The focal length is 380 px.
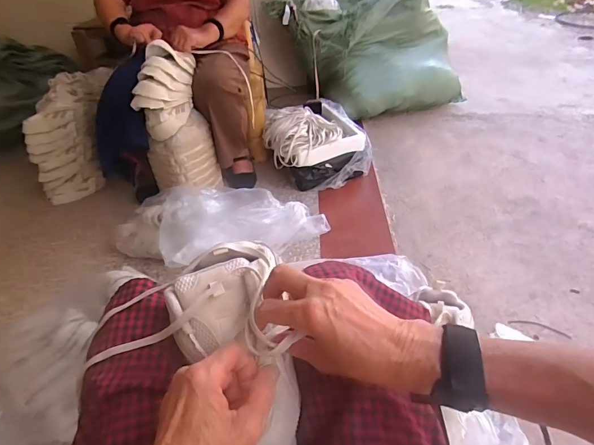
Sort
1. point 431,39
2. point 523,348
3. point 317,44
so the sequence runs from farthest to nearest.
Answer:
point 431,39
point 317,44
point 523,348

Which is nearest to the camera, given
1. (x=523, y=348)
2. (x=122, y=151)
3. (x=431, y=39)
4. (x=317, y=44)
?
(x=523, y=348)

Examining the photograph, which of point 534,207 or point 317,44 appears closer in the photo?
point 534,207

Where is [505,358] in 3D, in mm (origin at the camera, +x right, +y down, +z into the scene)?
(146, 95, 270)

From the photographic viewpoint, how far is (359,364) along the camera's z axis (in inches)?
11.78

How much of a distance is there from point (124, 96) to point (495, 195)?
126.5cm

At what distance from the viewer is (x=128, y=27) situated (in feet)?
3.601

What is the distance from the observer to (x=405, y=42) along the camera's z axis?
1.565 metres

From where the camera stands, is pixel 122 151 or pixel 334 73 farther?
pixel 334 73

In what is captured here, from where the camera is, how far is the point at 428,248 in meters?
1.103

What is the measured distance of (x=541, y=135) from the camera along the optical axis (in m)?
1.633

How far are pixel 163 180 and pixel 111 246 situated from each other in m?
0.277

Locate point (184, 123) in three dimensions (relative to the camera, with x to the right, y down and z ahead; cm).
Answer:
(-31.9, -27.9, 106.1)

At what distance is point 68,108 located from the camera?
1.249 metres

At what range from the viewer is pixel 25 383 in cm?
72.9

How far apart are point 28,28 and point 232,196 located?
2.070 metres

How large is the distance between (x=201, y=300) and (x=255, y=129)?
3.539 feet

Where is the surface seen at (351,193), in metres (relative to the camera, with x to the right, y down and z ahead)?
(0.190, -0.104, 1.321)

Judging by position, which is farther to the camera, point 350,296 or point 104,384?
point 104,384

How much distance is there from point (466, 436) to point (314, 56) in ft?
4.547

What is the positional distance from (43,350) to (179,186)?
0.541m

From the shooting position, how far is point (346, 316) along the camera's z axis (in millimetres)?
303

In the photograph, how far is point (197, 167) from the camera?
1165 mm
